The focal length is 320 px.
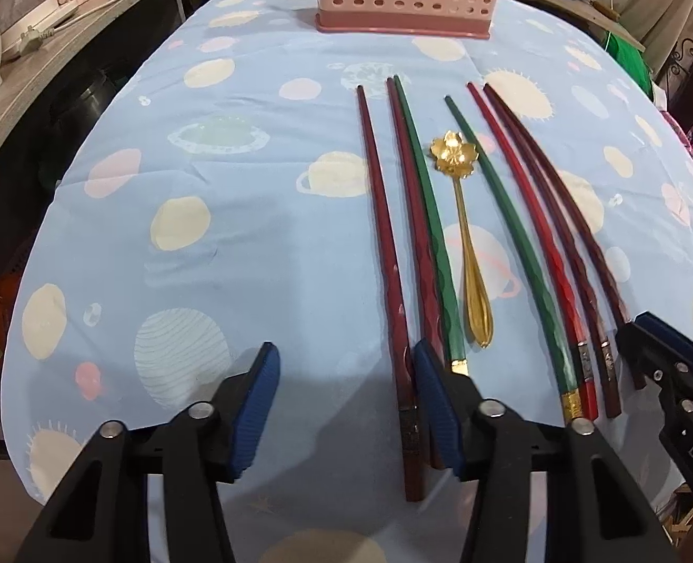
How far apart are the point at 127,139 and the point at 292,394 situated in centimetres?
21.2

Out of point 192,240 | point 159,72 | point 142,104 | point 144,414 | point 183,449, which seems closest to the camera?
point 183,449

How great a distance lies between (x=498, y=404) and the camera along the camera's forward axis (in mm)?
77

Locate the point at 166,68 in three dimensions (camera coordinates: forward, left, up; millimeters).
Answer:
(222, 173, 200)

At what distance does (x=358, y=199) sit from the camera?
160 mm

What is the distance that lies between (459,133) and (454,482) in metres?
0.18

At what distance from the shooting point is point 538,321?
0.443 ft

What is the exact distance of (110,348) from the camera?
0.12 m

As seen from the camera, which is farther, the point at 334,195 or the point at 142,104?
the point at 142,104

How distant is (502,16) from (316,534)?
556 millimetres

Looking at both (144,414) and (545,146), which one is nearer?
(144,414)

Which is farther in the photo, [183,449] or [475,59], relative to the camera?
[475,59]

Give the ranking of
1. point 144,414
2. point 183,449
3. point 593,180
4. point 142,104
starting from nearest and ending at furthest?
point 183,449
point 144,414
point 593,180
point 142,104

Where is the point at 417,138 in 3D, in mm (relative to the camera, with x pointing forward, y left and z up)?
(175, -42, 85)

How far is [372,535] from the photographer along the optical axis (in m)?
0.10

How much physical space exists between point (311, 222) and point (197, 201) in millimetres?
66

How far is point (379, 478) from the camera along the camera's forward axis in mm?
110

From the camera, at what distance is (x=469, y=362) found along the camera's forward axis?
12.9cm

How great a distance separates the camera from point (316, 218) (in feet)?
0.51

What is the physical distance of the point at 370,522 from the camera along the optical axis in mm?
102

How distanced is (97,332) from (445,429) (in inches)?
6.37

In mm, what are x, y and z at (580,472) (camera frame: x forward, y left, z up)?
(49, -52, -44)

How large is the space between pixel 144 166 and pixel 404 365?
19.2cm
